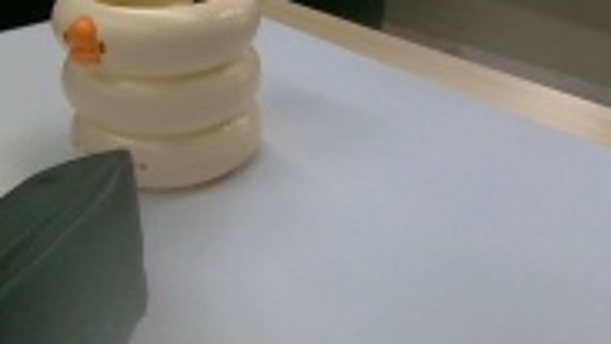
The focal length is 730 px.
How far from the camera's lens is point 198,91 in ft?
1.215

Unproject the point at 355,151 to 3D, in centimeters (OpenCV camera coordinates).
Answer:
(3.1, -1.2, 43.2)

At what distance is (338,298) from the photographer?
0.319 meters

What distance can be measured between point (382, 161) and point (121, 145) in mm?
141

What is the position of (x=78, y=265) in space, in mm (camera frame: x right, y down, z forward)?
(-23, 10, 80)

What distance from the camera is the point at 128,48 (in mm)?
349

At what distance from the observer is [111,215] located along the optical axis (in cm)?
8.7

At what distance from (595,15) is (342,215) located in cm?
132.0

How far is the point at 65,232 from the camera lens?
7.8 centimetres

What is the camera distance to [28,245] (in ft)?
0.243

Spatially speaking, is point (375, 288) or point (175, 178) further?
point (175, 178)

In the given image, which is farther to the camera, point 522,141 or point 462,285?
point 522,141

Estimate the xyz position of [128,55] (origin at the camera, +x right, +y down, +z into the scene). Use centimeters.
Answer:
(-8.1, -5.5, 35.1)

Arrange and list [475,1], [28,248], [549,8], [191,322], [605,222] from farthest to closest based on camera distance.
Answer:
[475,1] > [549,8] > [605,222] > [191,322] > [28,248]

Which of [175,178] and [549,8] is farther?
[549,8]

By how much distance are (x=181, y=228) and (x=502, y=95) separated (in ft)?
0.953

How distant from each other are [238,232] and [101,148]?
3.37 inches

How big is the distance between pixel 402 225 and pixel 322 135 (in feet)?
0.344

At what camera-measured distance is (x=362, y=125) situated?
46.0 centimetres

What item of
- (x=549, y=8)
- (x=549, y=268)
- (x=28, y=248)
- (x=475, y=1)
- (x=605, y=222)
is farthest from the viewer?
(x=475, y=1)

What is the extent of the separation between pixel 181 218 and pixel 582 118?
0.994 ft

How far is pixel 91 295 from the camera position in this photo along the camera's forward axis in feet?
0.273

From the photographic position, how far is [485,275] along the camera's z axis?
12.91 inches
